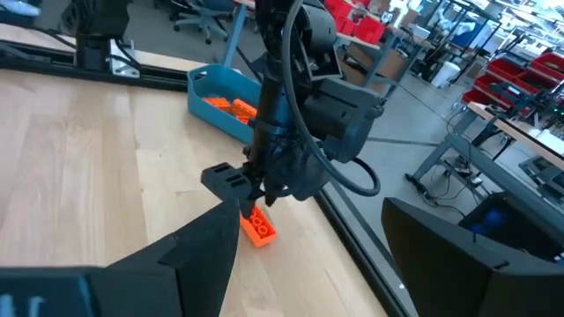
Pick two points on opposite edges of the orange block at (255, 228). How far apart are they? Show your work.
Actual span: about 3.9 cm
Endpoints: (246, 234), (268, 220)
Span in the image = sqrt((268 - 246)^2 + (234 - 220)^2) = 26 px
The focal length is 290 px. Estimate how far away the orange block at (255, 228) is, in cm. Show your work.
Distance = focal length * actual span / span in the image = 290 * 3.9 / 26 = 43.5 cm
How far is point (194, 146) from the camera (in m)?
0.528
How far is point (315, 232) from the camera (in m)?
0.481
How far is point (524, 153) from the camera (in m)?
2.815
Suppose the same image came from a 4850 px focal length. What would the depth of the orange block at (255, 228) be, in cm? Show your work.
Distance = focal length * actual span / span in the image = 4850 * 3.9 / 26 = 727.5 cm
